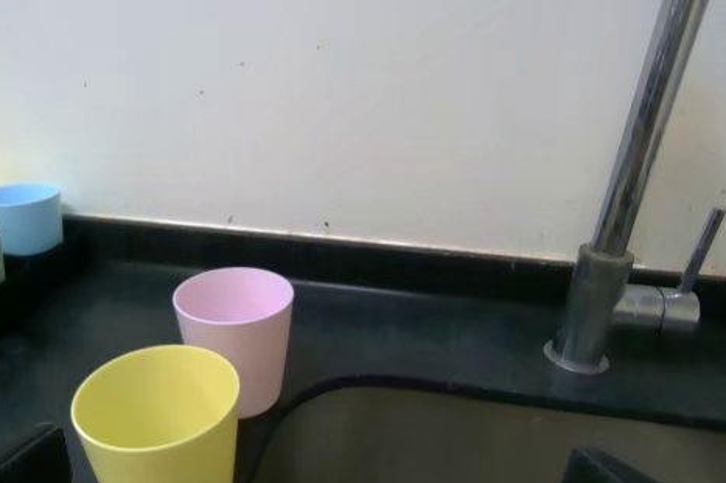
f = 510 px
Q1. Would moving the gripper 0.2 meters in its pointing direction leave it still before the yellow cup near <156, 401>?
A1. no

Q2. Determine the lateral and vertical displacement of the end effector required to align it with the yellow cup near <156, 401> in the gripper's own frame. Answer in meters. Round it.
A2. Move 0.09 meters left and 0.11 meters down.

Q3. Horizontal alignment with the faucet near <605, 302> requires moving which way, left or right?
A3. My answer: right.

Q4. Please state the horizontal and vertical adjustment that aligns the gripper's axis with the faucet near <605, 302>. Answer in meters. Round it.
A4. Move the gripper 0.21 meters right and 0.12 meters down.

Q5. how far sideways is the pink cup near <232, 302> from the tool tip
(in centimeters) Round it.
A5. 6 centimeters left or so.

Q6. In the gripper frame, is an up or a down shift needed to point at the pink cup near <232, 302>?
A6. Move the gripper down.

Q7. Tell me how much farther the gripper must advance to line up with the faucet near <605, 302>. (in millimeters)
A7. 256 millimeters in the pointing direction.

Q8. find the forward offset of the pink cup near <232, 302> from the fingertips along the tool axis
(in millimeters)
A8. Roughly 237 millimeters ahead of the tips.

